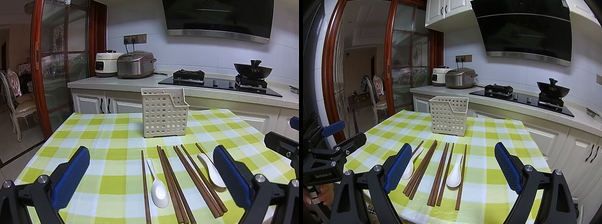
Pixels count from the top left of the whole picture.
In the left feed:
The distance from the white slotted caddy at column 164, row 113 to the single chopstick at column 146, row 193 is two hundred fifty-three millimetres.
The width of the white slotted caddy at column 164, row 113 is one hundred forty-six millimetres.
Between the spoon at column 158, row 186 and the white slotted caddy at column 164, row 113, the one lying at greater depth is the white slotted caddy.
